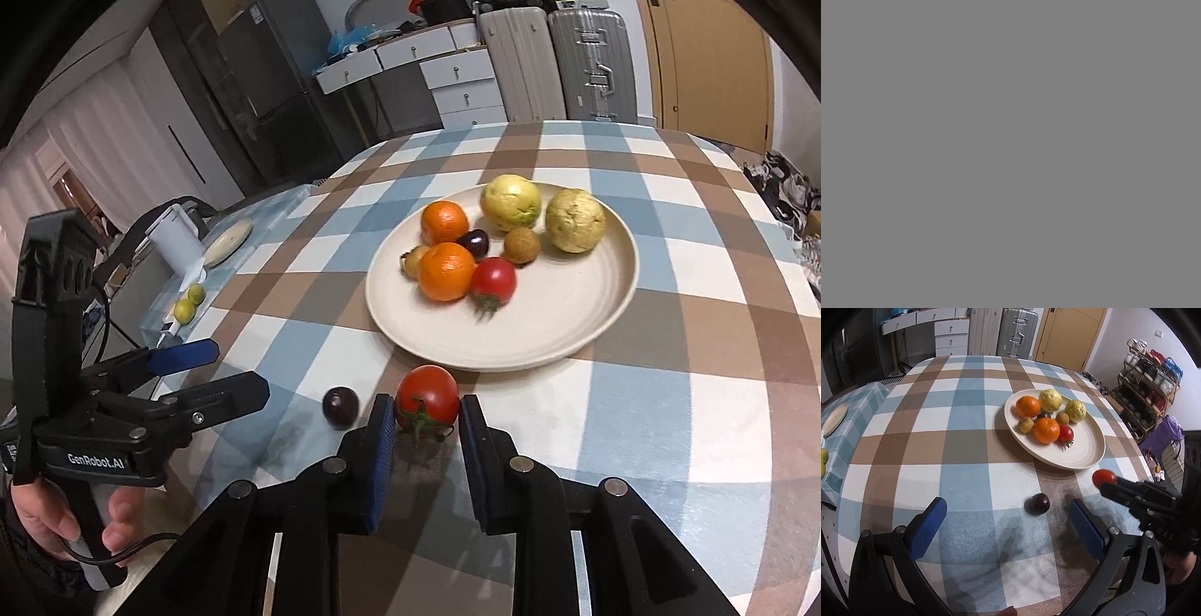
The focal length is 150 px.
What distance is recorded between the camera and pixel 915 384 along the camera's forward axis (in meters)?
0.295

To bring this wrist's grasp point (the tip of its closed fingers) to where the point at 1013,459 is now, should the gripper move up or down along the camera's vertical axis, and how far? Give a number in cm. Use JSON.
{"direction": "up", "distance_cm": 3.1}

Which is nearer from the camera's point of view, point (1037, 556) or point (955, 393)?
point (1037, 556)

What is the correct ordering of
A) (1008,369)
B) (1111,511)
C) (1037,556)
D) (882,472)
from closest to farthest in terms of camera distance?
1. (1037,556)
2. (882,472)
3. (1111,511)
4. (1008,369)

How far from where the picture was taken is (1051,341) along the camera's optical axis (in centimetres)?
155.1

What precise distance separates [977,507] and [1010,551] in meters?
0.066

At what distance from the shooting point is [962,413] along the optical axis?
0.819 feet

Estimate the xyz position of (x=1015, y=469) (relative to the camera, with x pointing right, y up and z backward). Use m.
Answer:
(0.012, -0.018, -0.201)

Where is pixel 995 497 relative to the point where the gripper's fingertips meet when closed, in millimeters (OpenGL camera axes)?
(-13, -15, -43)

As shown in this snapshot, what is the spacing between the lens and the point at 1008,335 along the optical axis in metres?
1.083

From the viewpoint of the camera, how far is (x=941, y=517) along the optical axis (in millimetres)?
98

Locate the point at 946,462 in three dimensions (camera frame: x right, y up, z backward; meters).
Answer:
(-0.083, -0.007, -0.189)

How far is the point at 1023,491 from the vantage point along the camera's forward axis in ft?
0.605

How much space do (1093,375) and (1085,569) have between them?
266.0cm

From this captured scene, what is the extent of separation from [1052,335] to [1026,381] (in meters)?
1.979

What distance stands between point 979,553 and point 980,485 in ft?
0.276

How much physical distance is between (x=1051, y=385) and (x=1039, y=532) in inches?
15.23

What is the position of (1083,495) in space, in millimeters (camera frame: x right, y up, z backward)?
(115, -58, -194)

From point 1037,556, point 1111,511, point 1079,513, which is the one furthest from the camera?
point 1111,511

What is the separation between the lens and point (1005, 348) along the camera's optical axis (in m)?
1.208

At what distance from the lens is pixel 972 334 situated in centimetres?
103.0

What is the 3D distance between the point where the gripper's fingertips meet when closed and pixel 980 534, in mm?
61

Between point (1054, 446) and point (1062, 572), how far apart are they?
0.192 meters

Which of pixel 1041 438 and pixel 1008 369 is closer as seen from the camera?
pixel 1041 438

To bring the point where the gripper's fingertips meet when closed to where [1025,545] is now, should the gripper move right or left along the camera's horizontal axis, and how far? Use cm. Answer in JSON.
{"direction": "right", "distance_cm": 2.1}

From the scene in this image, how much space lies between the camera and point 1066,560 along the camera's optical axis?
0.136 meters

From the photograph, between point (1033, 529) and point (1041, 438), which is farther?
point (1041, 438)
